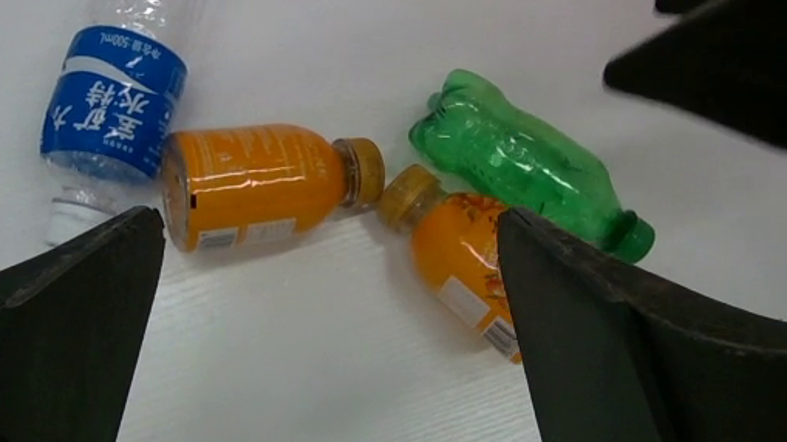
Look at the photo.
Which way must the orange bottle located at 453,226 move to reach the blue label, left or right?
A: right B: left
B
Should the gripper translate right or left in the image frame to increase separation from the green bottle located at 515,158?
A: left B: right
A
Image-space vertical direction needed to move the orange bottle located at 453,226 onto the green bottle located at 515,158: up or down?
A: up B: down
A
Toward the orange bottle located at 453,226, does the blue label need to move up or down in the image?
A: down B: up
A
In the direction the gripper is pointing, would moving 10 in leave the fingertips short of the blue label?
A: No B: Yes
A
